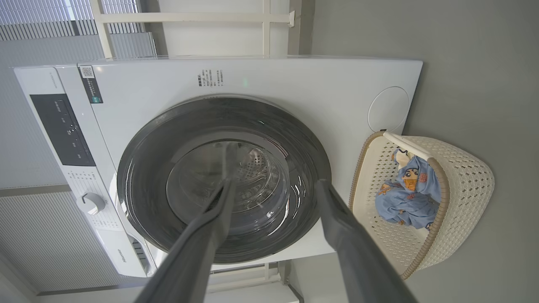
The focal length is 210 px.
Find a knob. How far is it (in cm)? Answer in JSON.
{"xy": [90, 203], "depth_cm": 45.3}
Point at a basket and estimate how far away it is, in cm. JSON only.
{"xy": [425, 253], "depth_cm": 33.4}
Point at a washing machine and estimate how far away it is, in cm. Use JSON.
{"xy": [143, 118], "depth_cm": 39.3}
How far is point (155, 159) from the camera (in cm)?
40.0
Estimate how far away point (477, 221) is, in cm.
33.7
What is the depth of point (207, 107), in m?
0.365
